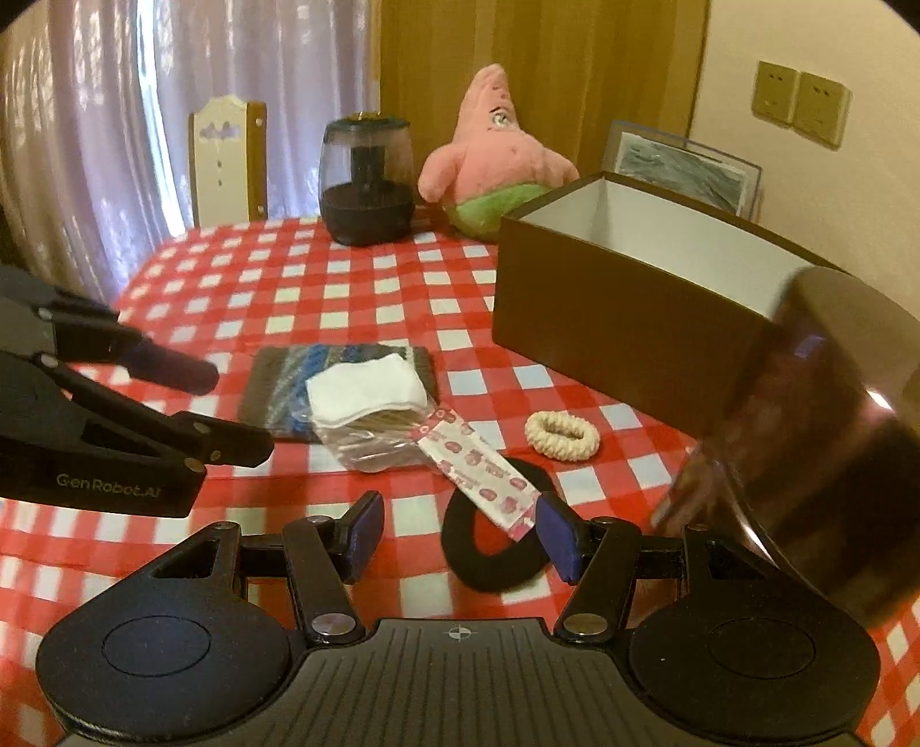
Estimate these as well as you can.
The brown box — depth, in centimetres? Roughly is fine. 26cm
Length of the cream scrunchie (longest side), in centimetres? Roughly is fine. 5cm
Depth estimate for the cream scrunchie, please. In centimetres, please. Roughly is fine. 29cm
